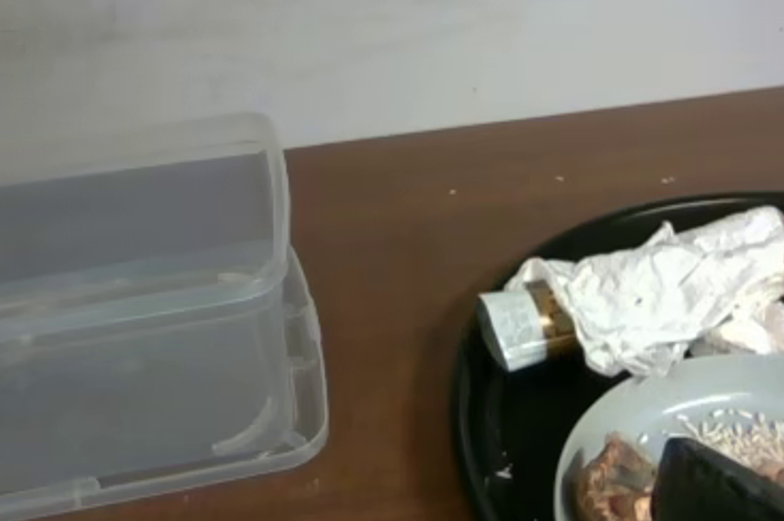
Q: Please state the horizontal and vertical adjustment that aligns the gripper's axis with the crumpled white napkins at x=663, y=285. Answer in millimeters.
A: Right: 161 millimeters, down: 92 millimeters
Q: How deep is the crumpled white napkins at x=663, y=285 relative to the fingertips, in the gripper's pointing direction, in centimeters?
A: About 21.2 centimeters
